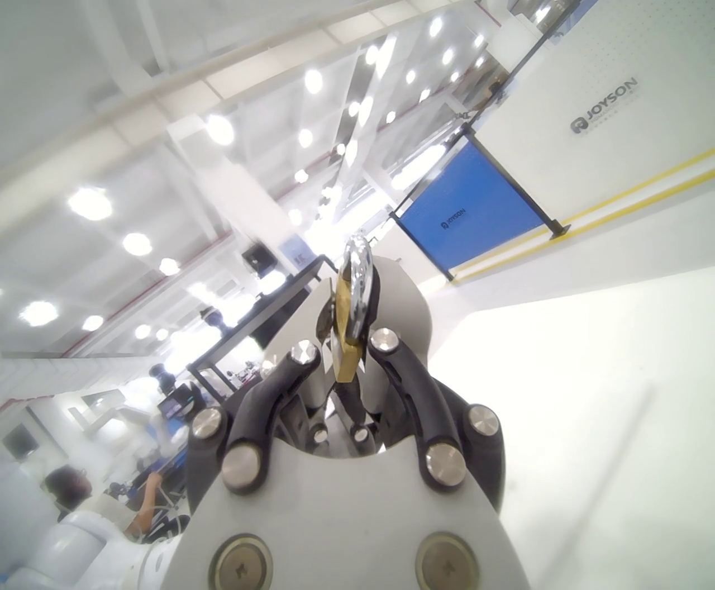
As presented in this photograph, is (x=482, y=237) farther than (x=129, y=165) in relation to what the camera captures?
No

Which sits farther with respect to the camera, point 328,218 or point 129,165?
point 328,218

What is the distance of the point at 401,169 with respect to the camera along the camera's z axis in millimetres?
6335

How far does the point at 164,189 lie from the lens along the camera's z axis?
11.930 feet

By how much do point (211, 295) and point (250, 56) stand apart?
4.750 meters

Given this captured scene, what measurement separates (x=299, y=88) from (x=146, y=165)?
2.287 m

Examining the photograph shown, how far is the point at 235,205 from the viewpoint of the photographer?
317.3cm

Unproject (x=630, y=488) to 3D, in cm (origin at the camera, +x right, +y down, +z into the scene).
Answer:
(22.6, 16.4, 19.2)

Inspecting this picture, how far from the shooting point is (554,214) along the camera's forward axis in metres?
2.006

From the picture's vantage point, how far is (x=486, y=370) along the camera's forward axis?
18.29 inches

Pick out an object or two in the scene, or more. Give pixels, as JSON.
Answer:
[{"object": "lock", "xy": [347, 342]}]

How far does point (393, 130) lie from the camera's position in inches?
235.44

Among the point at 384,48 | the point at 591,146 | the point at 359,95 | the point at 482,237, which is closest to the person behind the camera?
the point at 591,146

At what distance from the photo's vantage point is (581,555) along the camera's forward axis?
0.184 metres

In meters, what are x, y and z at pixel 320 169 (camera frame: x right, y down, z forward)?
(-0.680, -2.424, 5.587)

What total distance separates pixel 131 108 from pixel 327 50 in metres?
2.292

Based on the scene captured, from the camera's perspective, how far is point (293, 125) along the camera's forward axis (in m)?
4.217

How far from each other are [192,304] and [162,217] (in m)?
2.612
